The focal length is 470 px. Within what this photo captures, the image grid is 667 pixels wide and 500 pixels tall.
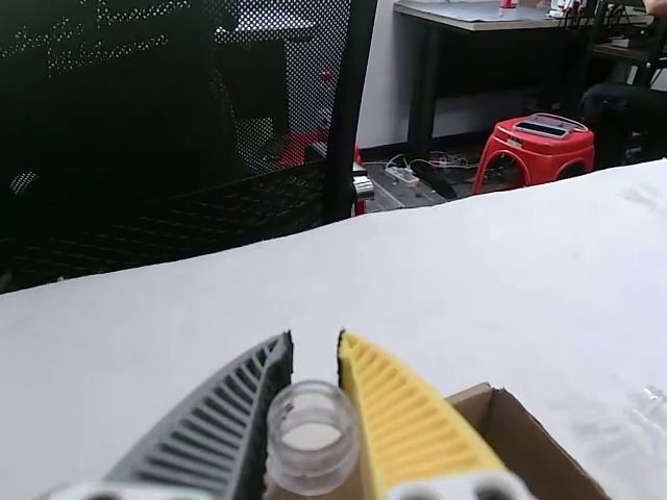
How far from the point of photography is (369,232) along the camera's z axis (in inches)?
14.60

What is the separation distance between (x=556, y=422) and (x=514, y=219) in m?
0.20

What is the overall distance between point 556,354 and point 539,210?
17.7 cm

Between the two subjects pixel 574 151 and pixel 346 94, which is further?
pixel 574 151

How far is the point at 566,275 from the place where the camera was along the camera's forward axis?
1.106 feet

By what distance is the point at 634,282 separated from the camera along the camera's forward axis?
0.33 meters

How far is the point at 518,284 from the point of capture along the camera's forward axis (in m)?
0.33

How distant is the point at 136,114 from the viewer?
1.600ft

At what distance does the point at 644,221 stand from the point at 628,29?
1536mm

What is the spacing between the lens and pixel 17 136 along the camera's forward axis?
0.45 meters

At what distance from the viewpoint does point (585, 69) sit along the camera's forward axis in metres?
1.68

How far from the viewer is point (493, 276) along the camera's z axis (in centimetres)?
33.3

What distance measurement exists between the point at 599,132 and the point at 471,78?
566mm

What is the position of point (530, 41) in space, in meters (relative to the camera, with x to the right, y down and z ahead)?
(0.764, -0.821, 1.842)

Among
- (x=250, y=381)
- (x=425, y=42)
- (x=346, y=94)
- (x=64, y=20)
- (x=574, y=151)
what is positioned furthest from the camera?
(x=425, y=42)

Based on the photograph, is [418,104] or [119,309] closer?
[119,309]

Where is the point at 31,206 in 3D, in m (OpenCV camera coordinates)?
(-0.316, -0.046, 0.491)

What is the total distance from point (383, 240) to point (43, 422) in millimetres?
242

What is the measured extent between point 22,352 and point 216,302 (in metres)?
0.11

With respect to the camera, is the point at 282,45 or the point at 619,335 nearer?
the point at 619,335

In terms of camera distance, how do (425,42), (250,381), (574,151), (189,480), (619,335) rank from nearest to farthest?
(189,480)
(250,381)
(619,335)
(574,151)
(425,42)

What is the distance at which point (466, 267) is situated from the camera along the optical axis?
34.1cm

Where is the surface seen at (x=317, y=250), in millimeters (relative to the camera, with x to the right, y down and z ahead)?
(-13, 0, 348)
